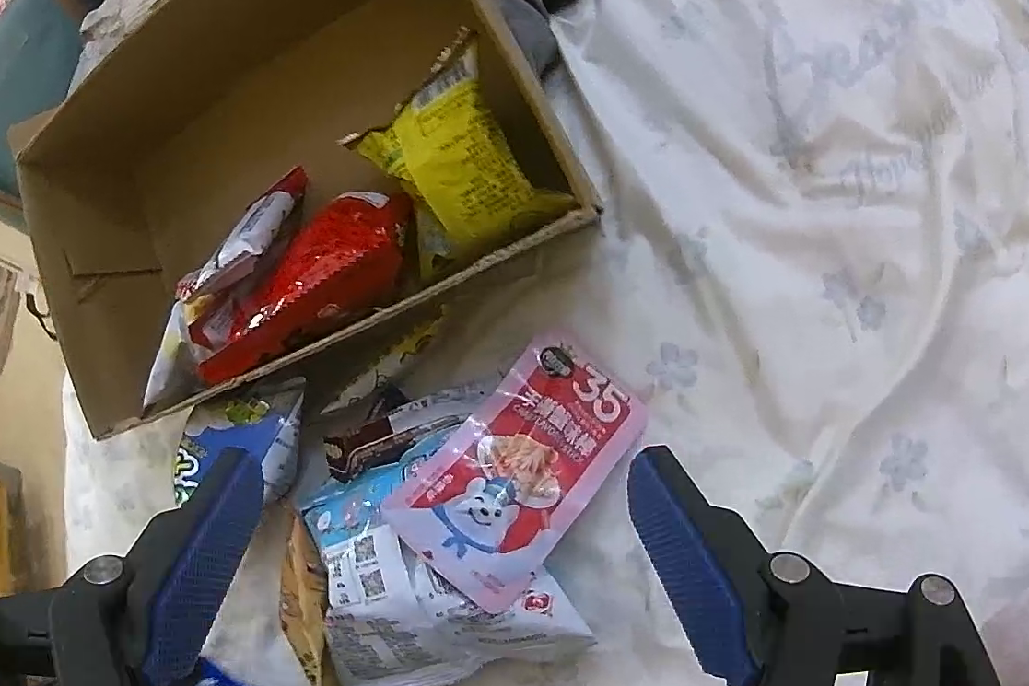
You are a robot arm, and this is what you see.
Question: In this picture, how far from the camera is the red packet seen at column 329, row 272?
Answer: 21.8 cm

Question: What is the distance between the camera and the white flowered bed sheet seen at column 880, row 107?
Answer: 19.2 cm

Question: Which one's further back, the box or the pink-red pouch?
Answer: the box

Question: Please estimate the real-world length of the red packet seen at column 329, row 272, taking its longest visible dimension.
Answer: 12.6 cm

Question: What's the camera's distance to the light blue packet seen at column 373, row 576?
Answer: 19.2 cm

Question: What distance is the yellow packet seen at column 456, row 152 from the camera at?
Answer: 23.2 cm

